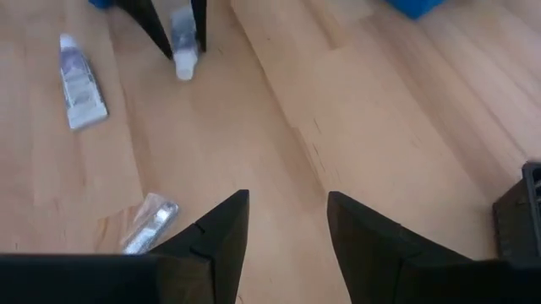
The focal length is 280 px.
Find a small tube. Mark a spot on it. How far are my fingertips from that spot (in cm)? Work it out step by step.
Where the fingertips would meet: pixel (295, 200), depth ≈ 10.9 cm
Small tube: pixel (85, 105), depth ≈ 25.9 cm
Ahead = object depth - fingertip depth = 25.9 - 10.9 = 15.0 cm
Right of the fingertips ≈ -18.4 cm
Down from the fingertips ≈ -6.5 cm
Straight-line distance = √(ahead² + right² + down²) = √(15.0² + (-18.4)² + (-6.5)²) = 24.6 cm
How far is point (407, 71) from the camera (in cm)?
25.4
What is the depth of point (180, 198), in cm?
22.4
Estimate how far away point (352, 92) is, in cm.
25.0
